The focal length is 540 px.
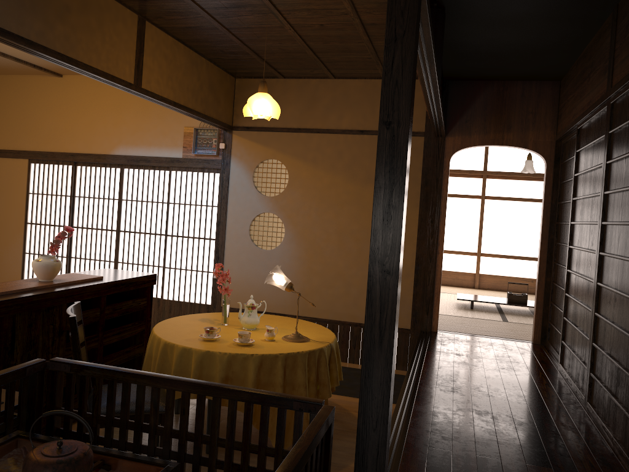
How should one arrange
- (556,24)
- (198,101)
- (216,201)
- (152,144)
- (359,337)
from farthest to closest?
(216,201), (152,144), (359,337), (198,101), (556,24)

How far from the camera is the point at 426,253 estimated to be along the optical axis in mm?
5618

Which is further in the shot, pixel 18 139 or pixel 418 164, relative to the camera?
pixel 18 139

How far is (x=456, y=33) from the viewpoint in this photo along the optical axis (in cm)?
417

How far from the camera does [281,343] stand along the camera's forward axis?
365 cm

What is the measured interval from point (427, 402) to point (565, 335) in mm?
1616

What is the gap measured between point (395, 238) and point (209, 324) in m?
2.58

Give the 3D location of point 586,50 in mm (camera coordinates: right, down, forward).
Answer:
(2129, -1327, 4266)

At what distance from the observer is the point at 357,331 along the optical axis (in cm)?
580

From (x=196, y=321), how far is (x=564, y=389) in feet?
8.96

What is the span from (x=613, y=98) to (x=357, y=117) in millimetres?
2830

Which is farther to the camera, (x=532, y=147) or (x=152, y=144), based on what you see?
(x=152, y=144)

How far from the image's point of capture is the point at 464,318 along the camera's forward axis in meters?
6.51

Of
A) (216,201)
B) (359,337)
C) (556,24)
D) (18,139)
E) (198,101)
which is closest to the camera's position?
(556,24)

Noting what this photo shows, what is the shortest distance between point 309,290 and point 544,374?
2.54 metres

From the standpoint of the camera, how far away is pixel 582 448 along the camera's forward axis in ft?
9.43

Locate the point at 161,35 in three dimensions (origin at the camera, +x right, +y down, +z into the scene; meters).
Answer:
(-1.30, -1.57, 4.64)

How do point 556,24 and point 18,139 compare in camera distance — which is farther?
point 18,139

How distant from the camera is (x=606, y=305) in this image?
3272 mm

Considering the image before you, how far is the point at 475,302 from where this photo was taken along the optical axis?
7.93m

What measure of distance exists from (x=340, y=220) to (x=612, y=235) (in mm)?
3008

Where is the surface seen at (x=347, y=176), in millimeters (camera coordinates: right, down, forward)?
(359, -473, 5837)

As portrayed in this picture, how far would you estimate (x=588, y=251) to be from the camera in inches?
148
